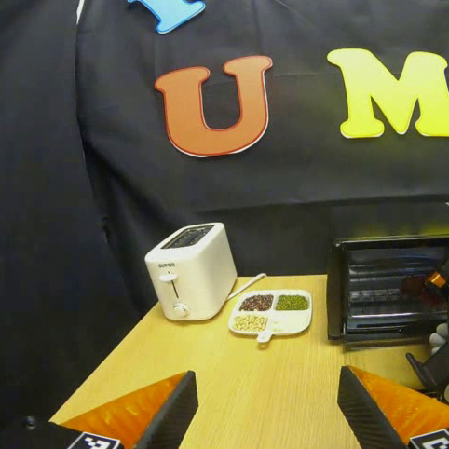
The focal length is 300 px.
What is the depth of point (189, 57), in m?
0.59
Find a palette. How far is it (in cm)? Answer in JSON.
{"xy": [270, 312], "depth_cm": 53.4}
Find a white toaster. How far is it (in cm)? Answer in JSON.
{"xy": [187, 261], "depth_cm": 50.3}
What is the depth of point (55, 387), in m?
0.58
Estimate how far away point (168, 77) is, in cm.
60.3
